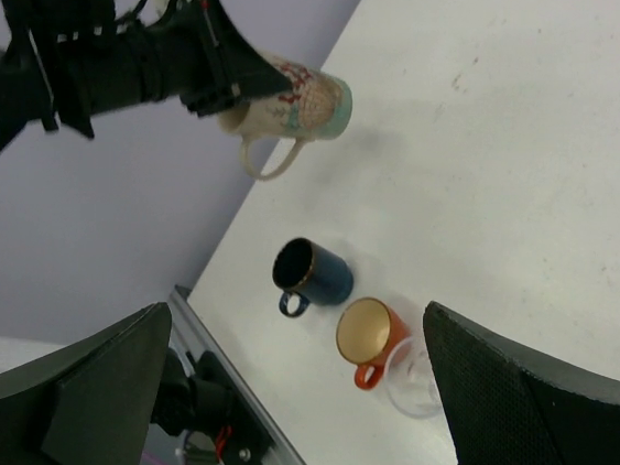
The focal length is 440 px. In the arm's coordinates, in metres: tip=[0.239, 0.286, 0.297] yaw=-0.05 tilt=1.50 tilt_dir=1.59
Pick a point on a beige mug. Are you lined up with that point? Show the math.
Beige mug: pixel (310, 112)
Where the gripper would land, going straight down: (561, 422)
Gap right in the picture: about -0.109 m
Gap up in the picture: about 0.306 m
Picture right, in the arm's axes = (cos(yaw), sin(yaw)) = (cos(-0.05), sin(-0.05)) = (0.999, -0.050)
Picture up, in the arm's axes = (-sin(yaw), cos(yaw)) = (0.050, 0.999)
Move = gap right * picture right + gap up * picture up = -0.109 * (0.999, -0.050) + 0.306 * (0.050, 0.999) = (-0.094, 0.311) m
Target = tip + move = (0.239, 0.286) + (-0.094, 0.311) = (0.145, 0.597) m
Length of the move = sqrt((-0.094)^2 + 0.311^2) = 0.325 m
Lined up (within 0.02 m)? 0.325 >= 0.02, so no
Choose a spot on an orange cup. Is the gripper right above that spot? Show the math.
Orange cup: pixel (369, 330)
Where the gripper would land, going straight down: (561, 422)
Gap right in the picture: about -0.123 m
Gap up in the picture: about 0.092 m
Picture right, in the arm's axes = (cos(yaw), sin(yaw)) = (cos(-0.05), sin(-0.05)) = (0.999, -0.050)
Picture up, in the arm's axes = (-sin(yaw), cos(yaw)) = (0.050, 0.999)
Move = gap right * picture right + gap up * picture up = -0.123 * (0.999, -0.050) + 0.092 * (0.050, 0.999) = (-0.118, 0.098) m
Target = tip + move = (0.239, 0.286) + (-0.118, 0.098) = (0.121, 0.384) m
Length of the move = sqrt((-0.118)^2 + 0.098^2) = 0.153 m
Lined up (within 0.02 m)? 0.153 >= 0.02, so no
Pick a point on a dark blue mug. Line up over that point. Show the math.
Dark blue mug: pixel (313, 274)
Where the gripper would land, going straight down: (561, 422)
Gap right in the picture: about -0.172 m
Gap up in the picture: about 0.162 m
Picture right, in the arm's axes = (cos(yaw), sin(yaw)) = (cos(-0.05), sin(-0.05)) = (0.999, -0.050)
Picture up, in the arm's axes = (-sin(yaw), cos(yaw)) = (0.050, 0.999)
Move = gap right * picture right + gap up * picture up = -0.172 * (0.999, -0.050) + 0.162 * (0.050, 0.999) = (-0.164, 0.170) m
Target = tip + move = (0.239, 0.286) + (-0.164, 0.170) = (0.075, 0.456) m
Length of the move = sqrt((-0.164)^2 + 0.170^2) = 0.236 m
Lined up before moving (within 0.02 m)? 0.236 >= 0.02, so no
